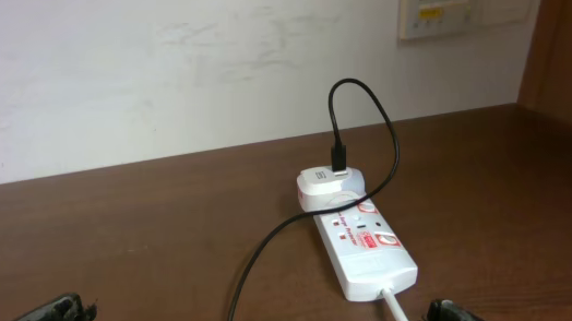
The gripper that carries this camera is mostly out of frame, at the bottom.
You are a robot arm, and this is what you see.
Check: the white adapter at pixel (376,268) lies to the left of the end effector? nope
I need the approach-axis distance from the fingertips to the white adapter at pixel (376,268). 174 mm
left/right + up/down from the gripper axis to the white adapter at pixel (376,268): 100 mm right, then 120 mm down
